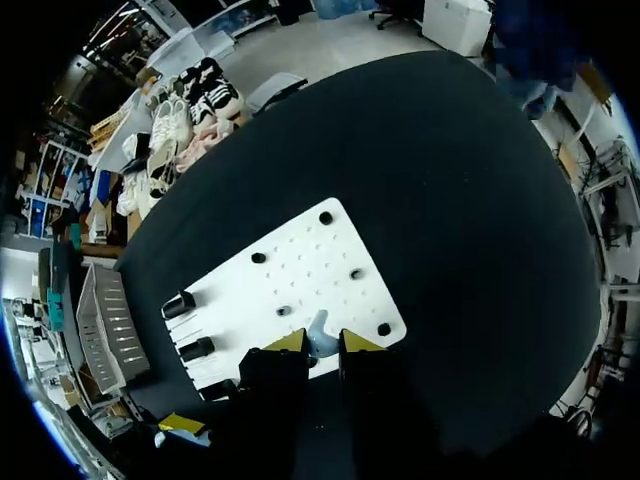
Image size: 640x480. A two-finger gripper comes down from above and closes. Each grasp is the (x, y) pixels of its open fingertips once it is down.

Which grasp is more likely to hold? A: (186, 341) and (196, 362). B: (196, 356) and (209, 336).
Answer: A

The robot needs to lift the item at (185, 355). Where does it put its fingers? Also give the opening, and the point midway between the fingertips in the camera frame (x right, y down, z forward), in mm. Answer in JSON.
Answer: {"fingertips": [[194, 332], [208, 362]], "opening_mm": 42, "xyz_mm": [-157, 123, 215]}

